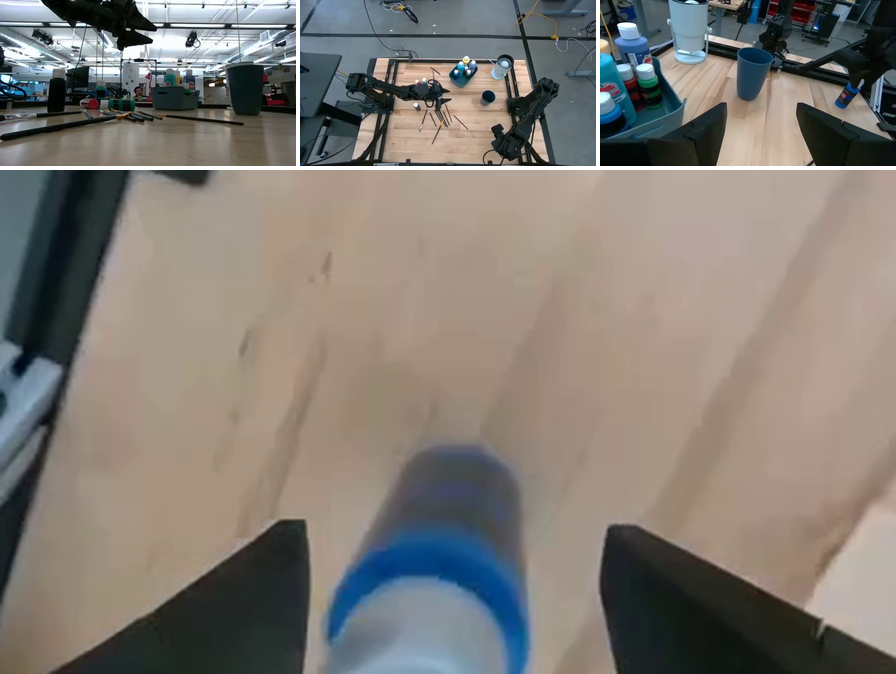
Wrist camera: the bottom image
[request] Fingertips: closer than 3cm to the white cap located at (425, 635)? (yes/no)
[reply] Yes
